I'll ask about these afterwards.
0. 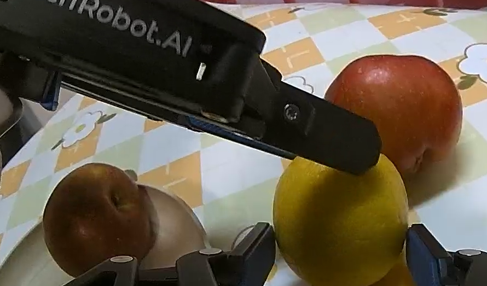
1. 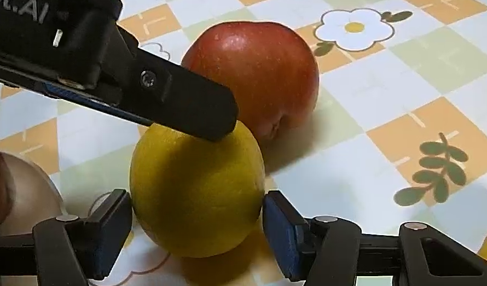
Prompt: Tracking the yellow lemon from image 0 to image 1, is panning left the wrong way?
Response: no

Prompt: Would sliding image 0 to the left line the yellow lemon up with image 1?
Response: yes

